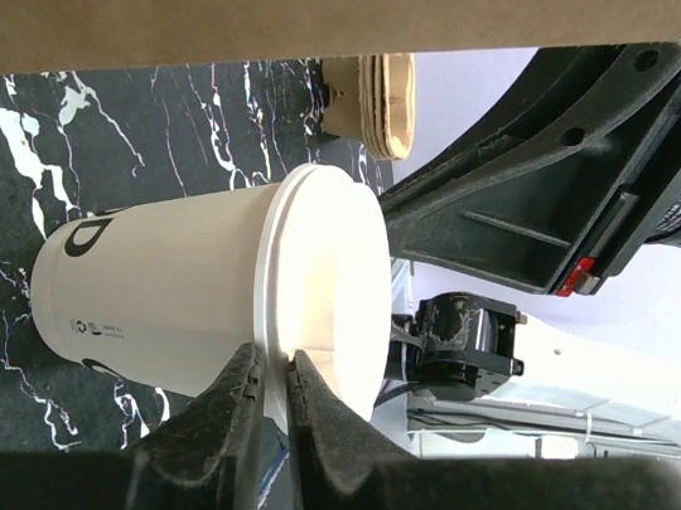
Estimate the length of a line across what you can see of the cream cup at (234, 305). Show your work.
True size ≈ 13.0 cm
Edge pixels: (40, 332), (391, 284)
Size in the image = sqrt((391 - 40)^2 + (332 - 284)^2) = 354 px
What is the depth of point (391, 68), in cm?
47.6
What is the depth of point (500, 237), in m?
0.219
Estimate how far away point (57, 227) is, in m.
0.213
